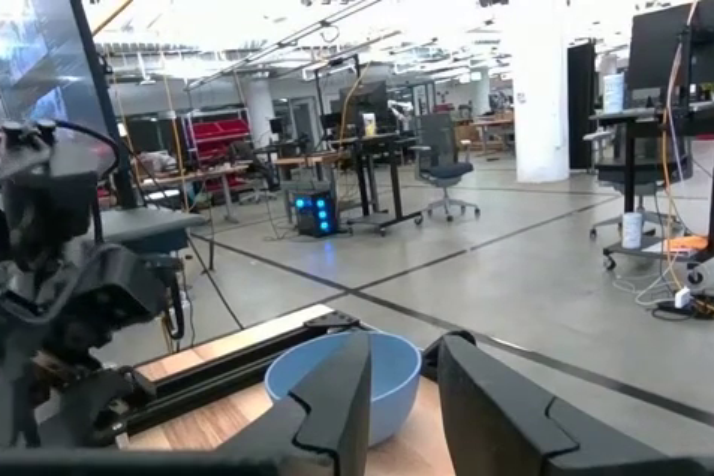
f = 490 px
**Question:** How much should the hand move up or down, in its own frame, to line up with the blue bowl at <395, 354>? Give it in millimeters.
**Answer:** 197 down

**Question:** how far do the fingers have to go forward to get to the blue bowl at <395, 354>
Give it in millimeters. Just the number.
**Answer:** 337

